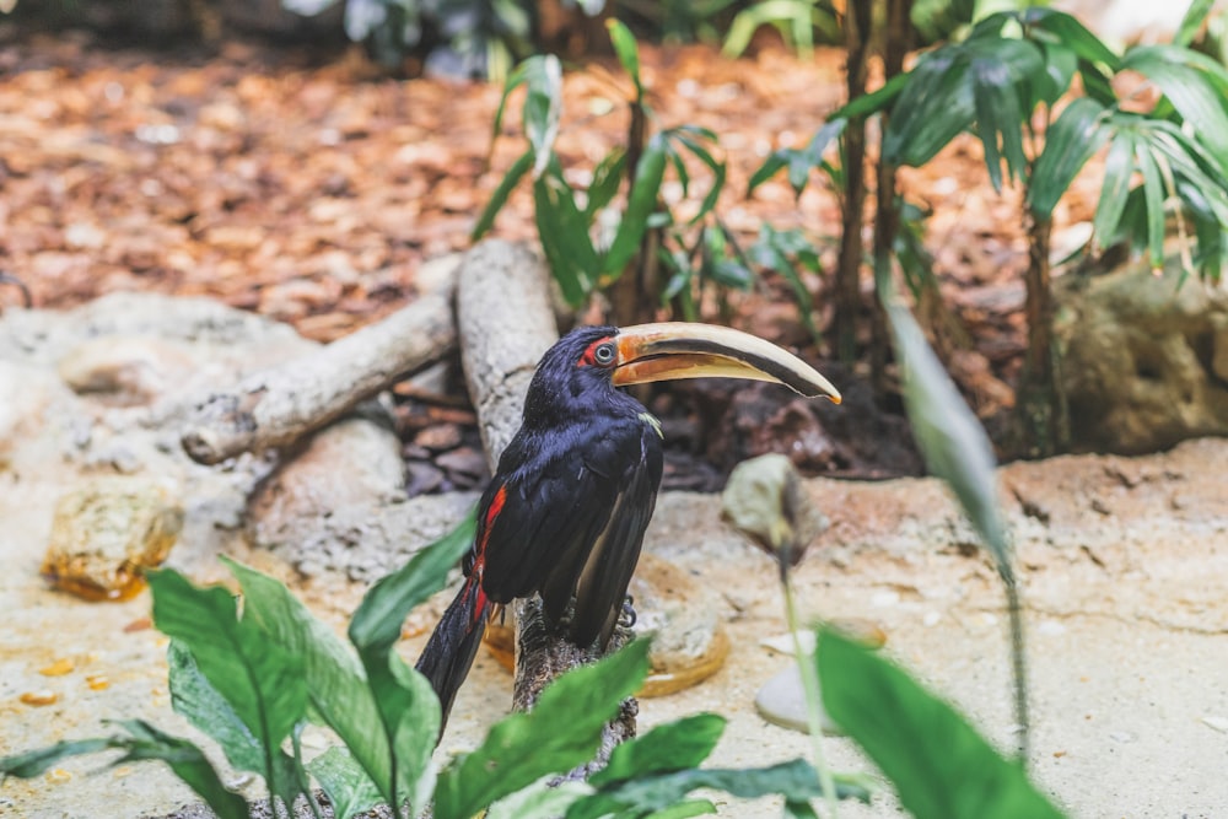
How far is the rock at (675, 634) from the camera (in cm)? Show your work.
Endpoints: (648, 553), (658, 697)
Physical span ≈ 33.8 cm
Span in pixels = √((658 - 648)² + (697 - 553)²) = 144 px
Focal length ≈ 1150 px
Distance from the camera = focal length · physical span / span in pixels = 1150 · 33.8 / 144 = 269.9 cm
